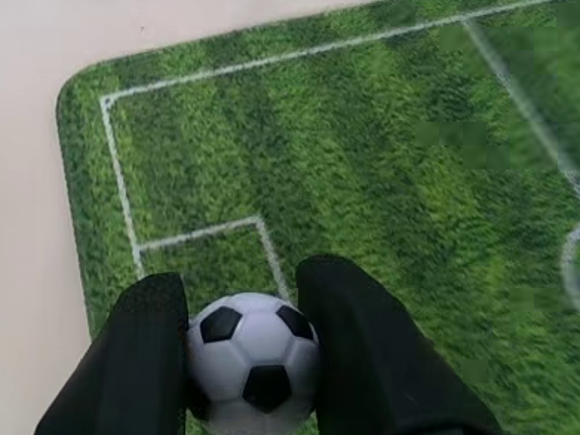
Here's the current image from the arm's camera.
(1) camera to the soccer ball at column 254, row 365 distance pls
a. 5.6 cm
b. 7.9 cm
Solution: b
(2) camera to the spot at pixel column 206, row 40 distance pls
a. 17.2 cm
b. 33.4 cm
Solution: a
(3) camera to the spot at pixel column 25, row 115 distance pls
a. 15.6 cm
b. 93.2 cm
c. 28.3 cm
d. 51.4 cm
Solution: a
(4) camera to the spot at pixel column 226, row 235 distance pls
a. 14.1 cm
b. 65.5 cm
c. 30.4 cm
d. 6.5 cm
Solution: a
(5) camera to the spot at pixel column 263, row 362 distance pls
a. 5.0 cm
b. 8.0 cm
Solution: b
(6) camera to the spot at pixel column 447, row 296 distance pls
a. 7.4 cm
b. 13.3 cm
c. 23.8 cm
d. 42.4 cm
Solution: b
